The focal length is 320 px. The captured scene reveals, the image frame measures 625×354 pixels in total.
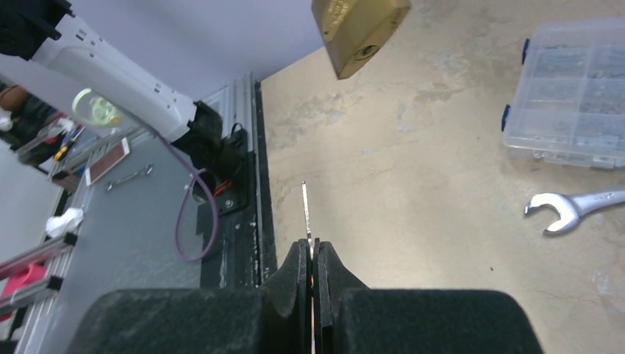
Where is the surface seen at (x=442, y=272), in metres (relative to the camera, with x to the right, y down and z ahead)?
(0.147, 0.109, 0.377)

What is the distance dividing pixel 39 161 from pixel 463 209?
181.2 cm

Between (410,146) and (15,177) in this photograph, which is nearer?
(410,146)

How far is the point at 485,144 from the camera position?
1.426ft

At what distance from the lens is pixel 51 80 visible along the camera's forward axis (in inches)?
32.59

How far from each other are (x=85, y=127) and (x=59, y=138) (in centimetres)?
24.4

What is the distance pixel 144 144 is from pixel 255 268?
1.852 feet

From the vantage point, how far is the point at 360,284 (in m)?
0.096

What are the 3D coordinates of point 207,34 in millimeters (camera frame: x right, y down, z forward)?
(-247, -327, 711)

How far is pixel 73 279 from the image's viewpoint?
68.8cm

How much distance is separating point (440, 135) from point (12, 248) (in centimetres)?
283.2

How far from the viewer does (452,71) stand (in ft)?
1.721

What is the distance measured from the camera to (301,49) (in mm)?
767

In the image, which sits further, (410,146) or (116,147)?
(116,147)

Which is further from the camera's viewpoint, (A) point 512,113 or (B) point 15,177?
(B) point 15,177

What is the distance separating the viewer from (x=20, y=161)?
1.455 m

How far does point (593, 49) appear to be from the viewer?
1.288ft
